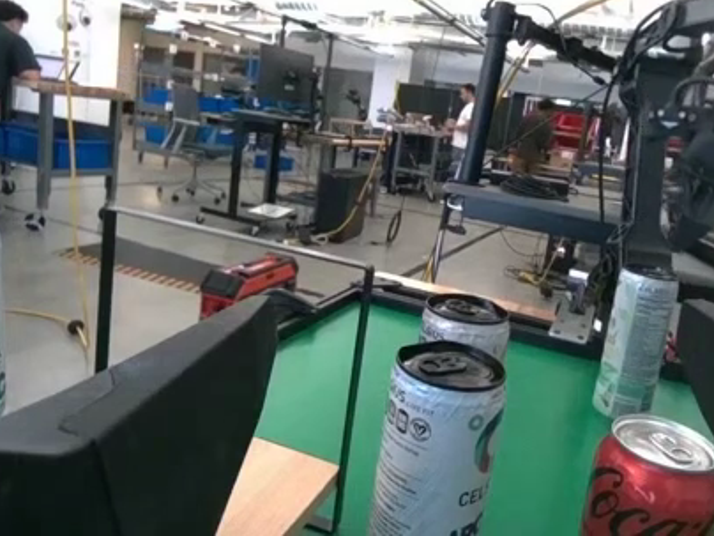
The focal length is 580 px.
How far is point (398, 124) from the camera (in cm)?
516.8
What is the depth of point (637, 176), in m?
0.684
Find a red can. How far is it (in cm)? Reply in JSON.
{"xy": [656, 489], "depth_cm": 27.6}
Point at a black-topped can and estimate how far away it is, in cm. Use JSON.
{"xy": [448, 377], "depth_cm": 26.5}
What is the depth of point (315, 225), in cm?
469.8
